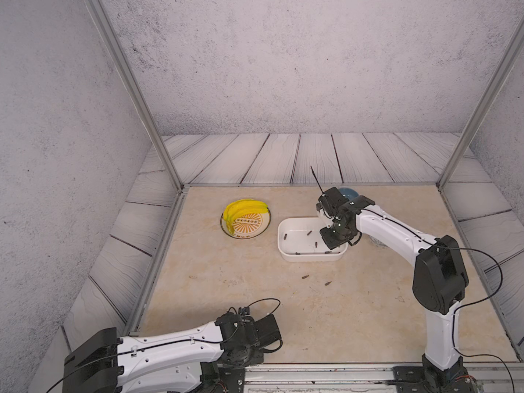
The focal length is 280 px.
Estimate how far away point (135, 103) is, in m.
0.941
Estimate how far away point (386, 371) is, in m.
0.773
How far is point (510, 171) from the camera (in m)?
0.875
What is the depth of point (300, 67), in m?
0.893
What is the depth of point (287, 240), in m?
1.054
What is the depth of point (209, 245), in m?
1.042
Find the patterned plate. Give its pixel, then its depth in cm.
(246, 226), 108.3 cm
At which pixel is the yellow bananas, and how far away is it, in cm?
(234, 209), 107.5 cm
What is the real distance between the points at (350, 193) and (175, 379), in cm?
85.4
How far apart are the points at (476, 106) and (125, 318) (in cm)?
138.6
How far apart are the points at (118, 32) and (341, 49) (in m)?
0.656
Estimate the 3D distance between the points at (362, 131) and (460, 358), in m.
0.783
